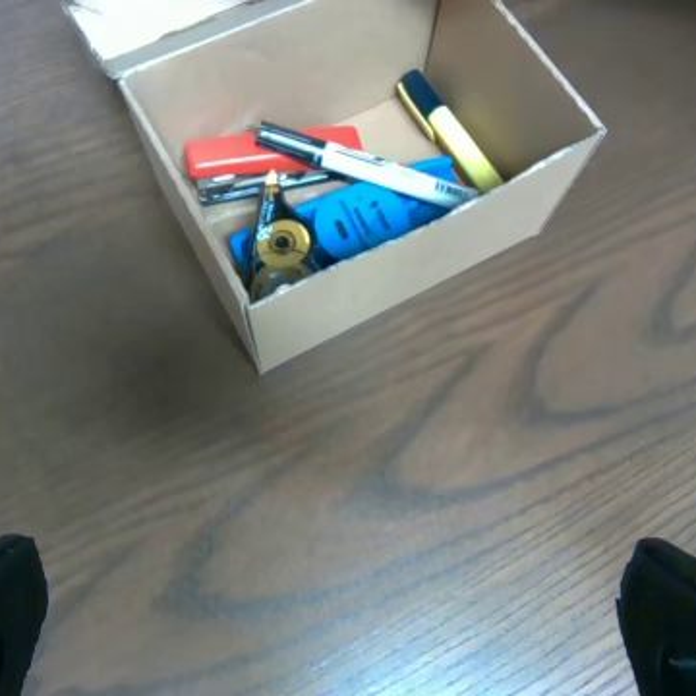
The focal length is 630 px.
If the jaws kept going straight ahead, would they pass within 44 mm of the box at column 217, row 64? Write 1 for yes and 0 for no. 0
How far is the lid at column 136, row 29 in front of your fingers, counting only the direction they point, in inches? 15.3 in
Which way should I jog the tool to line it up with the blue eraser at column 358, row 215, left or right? right
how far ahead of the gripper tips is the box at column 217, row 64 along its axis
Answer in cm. 27.7 cm
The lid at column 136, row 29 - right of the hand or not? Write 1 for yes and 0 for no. 0
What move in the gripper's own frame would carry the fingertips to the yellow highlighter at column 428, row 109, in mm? right 62 mm / up 35 mm / forward 345 mm
